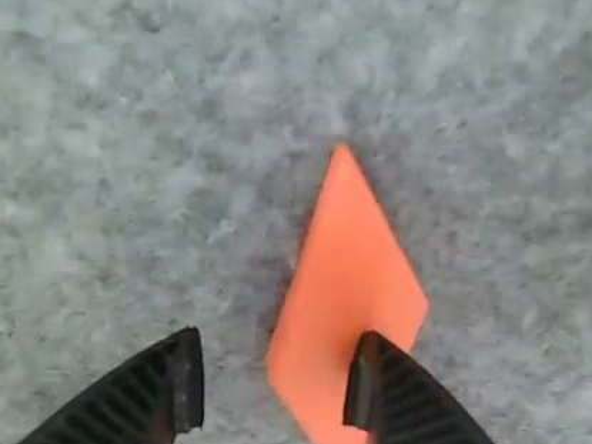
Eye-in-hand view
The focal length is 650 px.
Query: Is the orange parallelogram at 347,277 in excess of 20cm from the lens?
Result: No
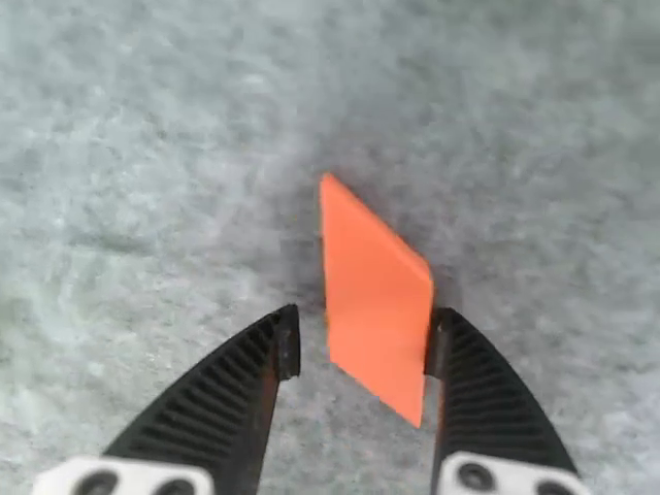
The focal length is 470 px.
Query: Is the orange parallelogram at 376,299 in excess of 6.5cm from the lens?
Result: Yes
